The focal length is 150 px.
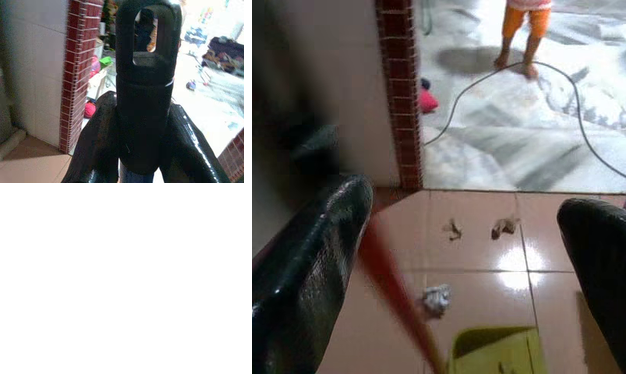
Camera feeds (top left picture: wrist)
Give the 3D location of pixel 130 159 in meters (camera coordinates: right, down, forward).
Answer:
(0.004, 0.033, 0.073)

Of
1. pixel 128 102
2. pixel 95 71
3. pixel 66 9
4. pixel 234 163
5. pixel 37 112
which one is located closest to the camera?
pixel 128 102

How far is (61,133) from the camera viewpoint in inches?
37.27

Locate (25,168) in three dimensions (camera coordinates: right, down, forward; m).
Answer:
(-0.545, 0.448, 0.874)

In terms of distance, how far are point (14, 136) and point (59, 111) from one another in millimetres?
351

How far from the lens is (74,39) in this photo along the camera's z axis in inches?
25.97

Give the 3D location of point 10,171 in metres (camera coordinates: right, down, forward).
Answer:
(-0.610, 0.447, 0.848)

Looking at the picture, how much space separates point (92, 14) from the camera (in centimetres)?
66.3

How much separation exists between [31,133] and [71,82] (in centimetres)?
58.7

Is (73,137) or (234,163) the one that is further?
(73,137)

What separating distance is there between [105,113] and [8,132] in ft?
3.58

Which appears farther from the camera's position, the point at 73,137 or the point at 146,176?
the point at 73,137

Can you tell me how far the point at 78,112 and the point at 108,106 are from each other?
2.947 ft

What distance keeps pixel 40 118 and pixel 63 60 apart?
45.0cm

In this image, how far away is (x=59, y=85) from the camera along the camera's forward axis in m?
0.81

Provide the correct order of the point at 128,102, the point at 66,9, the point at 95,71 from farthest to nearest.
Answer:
the point at 95,71, the point at 66,9, the point at 128,102

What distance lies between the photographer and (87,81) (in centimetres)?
90.4

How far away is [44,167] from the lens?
900 mm

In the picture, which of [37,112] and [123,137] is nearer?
[123,137]

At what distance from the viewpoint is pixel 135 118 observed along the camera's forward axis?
0.06 meters

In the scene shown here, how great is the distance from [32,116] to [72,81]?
1.468ft

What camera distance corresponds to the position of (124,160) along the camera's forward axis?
7.4 centimetres

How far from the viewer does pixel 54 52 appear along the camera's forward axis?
733 mm
